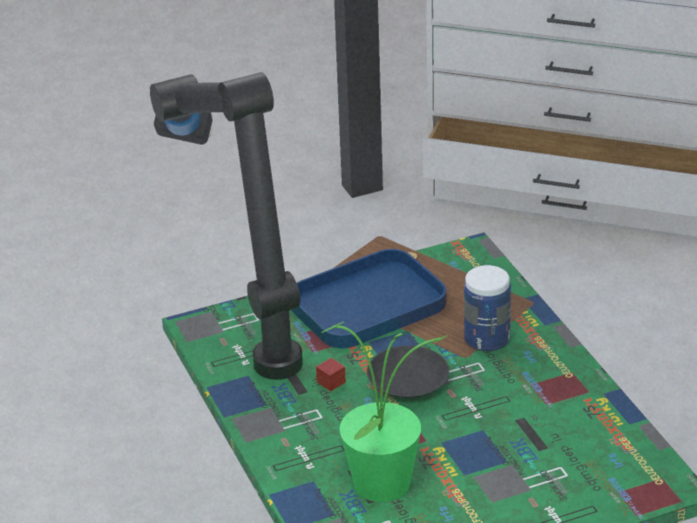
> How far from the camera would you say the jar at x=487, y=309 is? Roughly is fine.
about 3.4 m
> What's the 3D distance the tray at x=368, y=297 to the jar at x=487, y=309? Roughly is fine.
about 0.3 m
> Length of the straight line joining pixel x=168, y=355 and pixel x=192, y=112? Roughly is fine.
about 1.5 m
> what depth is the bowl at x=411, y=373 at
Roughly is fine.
about 3.4 m
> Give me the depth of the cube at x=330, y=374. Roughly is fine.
about 3.3 m
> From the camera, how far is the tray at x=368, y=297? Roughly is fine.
about 3.6 m
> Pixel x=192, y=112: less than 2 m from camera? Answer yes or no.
no
